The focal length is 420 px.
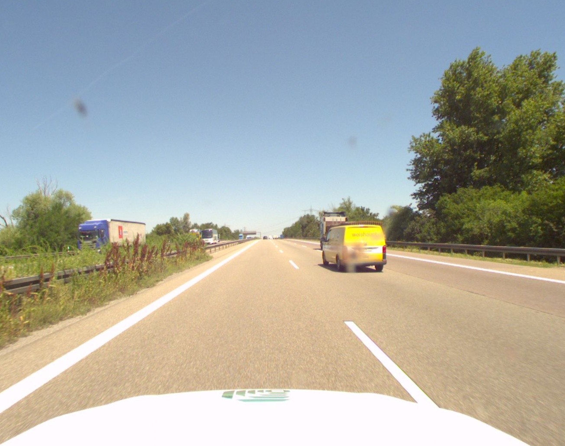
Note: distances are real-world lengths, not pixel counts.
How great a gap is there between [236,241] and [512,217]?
157 ft

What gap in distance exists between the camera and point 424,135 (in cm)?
4665

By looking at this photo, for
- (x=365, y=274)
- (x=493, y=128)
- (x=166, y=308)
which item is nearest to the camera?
(x=166, y=308)

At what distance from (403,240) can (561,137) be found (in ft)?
54.1

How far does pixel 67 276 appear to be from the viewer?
33.1 feet

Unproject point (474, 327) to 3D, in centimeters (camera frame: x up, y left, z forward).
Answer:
(-167, -304, 696)

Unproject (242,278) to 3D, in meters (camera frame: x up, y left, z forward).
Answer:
(-1.96, 1.50, 14.89)

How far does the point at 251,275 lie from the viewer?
51.2ft

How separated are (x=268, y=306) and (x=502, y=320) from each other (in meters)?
4.33

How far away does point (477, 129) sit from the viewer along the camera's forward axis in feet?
151

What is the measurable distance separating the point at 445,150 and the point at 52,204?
4572 centimetres

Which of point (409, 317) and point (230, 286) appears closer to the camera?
point (409, 317)

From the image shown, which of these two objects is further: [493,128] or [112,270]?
[493,128]

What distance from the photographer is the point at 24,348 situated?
548 cm

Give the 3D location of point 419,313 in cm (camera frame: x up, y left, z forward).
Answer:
(-169, -253, 806)

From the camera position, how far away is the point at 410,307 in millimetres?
8736

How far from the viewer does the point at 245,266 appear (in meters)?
20.9

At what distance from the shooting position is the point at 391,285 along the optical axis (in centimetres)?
1261

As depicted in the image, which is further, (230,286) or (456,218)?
(456,218)

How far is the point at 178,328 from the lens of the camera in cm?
672

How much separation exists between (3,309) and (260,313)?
4.45 metres

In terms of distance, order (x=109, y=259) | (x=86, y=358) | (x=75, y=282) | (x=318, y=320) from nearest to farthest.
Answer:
(x=86, y=358) → (x=318, y=320) → (x=75, y=282) → (x=109, y=259)

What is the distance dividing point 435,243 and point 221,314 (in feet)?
89.5
